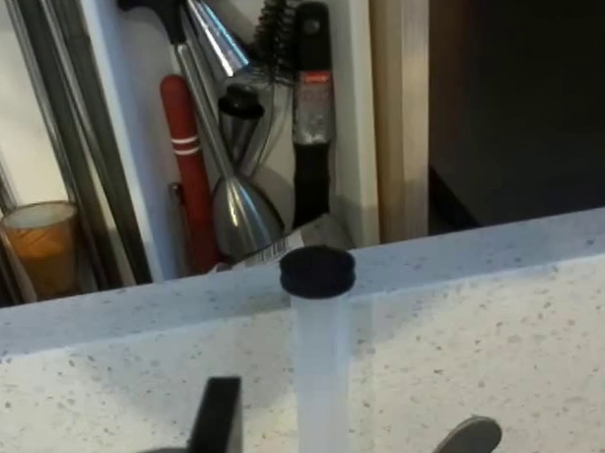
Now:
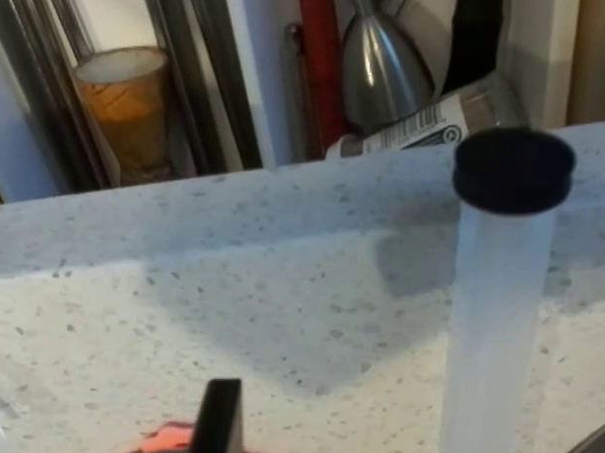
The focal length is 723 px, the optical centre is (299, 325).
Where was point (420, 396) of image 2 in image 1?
[281, 448]
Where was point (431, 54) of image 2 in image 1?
[279, 203]
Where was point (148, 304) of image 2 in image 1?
[69, 382]
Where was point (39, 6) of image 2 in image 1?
out of view
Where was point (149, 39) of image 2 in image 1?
[62, 196]
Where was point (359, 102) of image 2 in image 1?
[227, 238]
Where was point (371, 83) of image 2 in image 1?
[236, 224]
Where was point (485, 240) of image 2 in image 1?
[307, 319]
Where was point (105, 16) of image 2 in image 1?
[27, 179]
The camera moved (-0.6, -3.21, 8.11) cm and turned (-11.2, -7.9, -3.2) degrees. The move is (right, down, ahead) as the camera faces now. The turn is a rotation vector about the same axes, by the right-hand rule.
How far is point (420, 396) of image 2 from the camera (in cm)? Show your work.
In image 1: (281, 448)
Lens distortion: small
With the camera's turn undone = (281, 448) rotated by (11.2, 7.9, 3.2) degrees = (378, 307)
Shift in y = 307 − 396 = -89 px
Pixels from centre = 307 − 325 = -18 px
Depth = (focal length × move down − pixels from centre × move ahead) / shift = (723 × (-3.21) − (-18) × 8.11) / (-89) = (-2320.83 − (-145.98)) / (-89) = -2174.85 / (-89) = 24.4 cm
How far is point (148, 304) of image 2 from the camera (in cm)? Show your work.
In image 1: (69, 382)
Lens distortion: small
With the camera's turn undone = (69, 382) rotated by (11.2, 7.9, 3.2) degrees = (175, 231)
Shift in y = 231 − 304 = -73 px
Pixels from centre = 231 − 325 = -94 px
Depth = (focal length × move down − pixels from centre × move ahead) / shift = (723 × (-3.21) − (-94) × 8.11) / (-73) = (-2320.83 − (-762.34)) / (-73) = -1558.49 / (-73) = 21.3 cm
